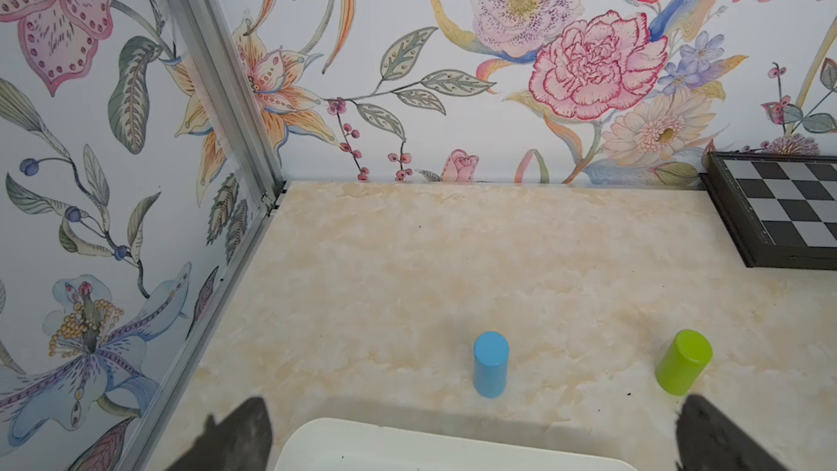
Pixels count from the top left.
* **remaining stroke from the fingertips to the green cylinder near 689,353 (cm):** 18.5
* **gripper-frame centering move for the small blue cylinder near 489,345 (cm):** right 1.0; down 18.0
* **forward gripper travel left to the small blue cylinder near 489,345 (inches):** 7.5
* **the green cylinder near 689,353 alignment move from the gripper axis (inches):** right 6.9; down 7.2
